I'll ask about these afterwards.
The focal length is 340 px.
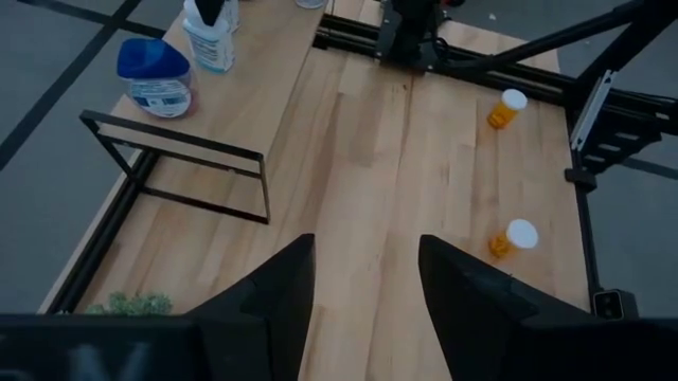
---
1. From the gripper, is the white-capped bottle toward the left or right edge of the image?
Left
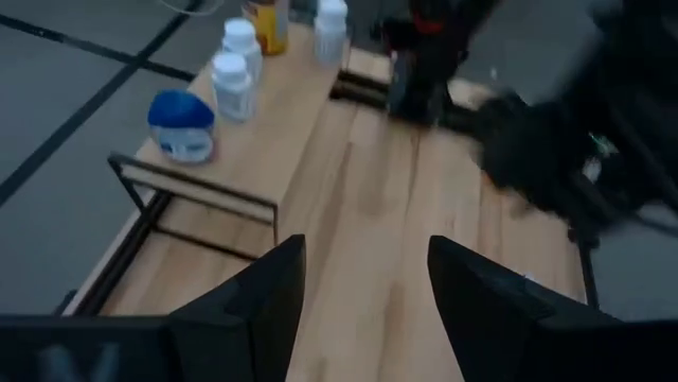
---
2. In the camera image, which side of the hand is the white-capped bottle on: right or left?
Left
